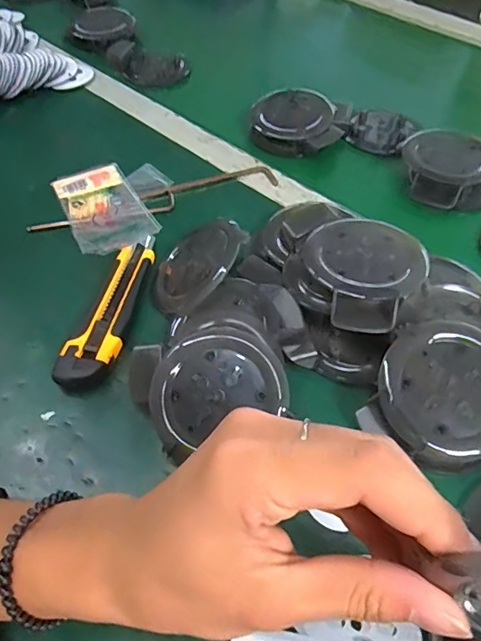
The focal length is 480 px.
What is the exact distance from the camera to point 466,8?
77.8 cm

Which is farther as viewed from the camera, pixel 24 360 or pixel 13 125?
pixel 13 125

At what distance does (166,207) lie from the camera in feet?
1.534

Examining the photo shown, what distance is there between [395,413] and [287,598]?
0.592ft

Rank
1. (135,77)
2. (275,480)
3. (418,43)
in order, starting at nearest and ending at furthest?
(275,480) < (135,77) < (418,43)

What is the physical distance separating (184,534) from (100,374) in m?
0.204

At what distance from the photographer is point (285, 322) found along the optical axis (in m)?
0.351

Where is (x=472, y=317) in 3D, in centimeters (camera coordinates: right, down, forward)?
(16.4, -0.2, 34.9)

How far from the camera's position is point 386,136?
0.554 m

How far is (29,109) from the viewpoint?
567mm

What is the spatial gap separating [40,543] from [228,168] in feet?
1.323

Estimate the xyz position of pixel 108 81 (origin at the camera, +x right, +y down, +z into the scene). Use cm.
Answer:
(-16.7, -30.0, 62.1)

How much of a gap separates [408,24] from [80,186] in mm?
615

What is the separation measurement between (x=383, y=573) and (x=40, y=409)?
0.264 metres

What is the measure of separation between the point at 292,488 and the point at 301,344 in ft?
0.695

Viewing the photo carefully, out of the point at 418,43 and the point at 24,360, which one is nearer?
the point at 24,360

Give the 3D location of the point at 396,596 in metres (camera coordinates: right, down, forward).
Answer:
(0.050, 0.089, 0.153)

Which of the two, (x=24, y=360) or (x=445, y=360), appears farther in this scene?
(x=24, y=360)

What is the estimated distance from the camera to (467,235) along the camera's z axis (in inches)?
20.01

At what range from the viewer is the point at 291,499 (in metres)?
0.145

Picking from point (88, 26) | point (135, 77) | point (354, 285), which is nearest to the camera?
point (354, 285)

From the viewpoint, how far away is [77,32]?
667 mm

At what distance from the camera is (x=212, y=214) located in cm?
46.8
